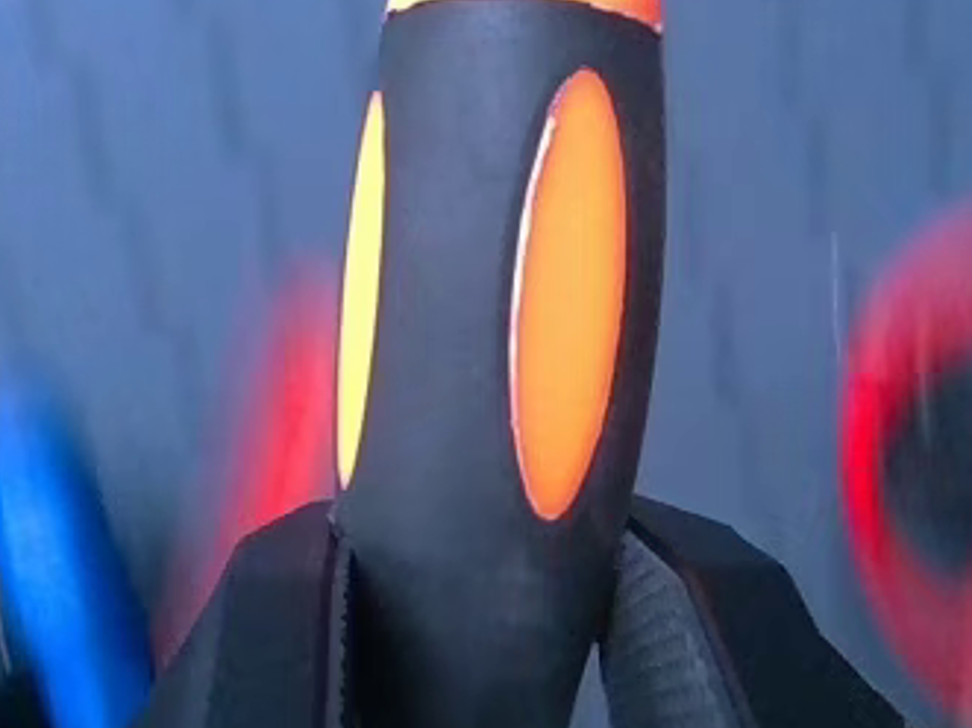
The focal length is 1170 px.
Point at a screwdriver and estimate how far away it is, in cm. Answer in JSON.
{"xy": [506, 236], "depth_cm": 8.0}
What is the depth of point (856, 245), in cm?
24.5
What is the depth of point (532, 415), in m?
0.081
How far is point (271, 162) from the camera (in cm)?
22.7
